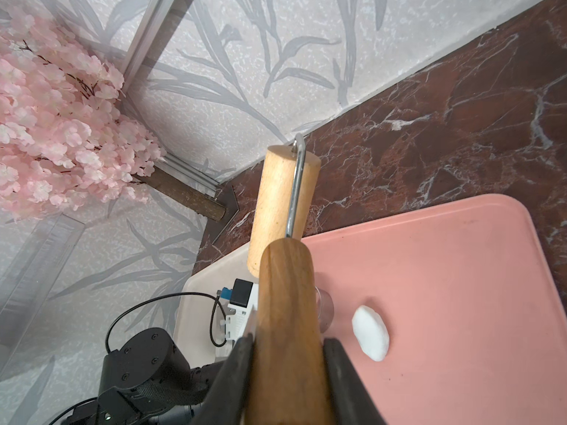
<question>Where is the wooden roller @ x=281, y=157 located with respect to the camera? Answer as x, y, z in centimeters, with axes x right, y down, z forward.</question>
<answer>(-0.3, -2.7, 14.9)</answer>
<question>Where would the dough be in the camera's coordinate system (x right, y down, z forward)? Give x, y, z in centimeters.</question>
<answer>(10.5, 14.3, 31.5)</answer>
